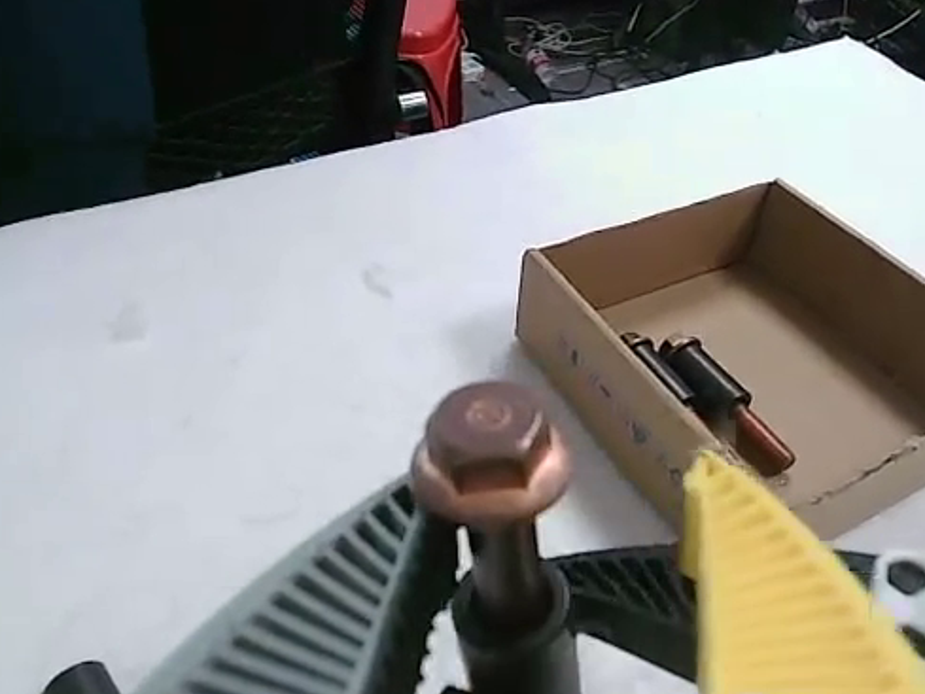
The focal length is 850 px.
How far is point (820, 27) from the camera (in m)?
2.781
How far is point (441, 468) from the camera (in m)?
0.106
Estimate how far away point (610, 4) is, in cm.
288.8
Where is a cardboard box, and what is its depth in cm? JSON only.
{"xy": [880, 379], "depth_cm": 39.2}
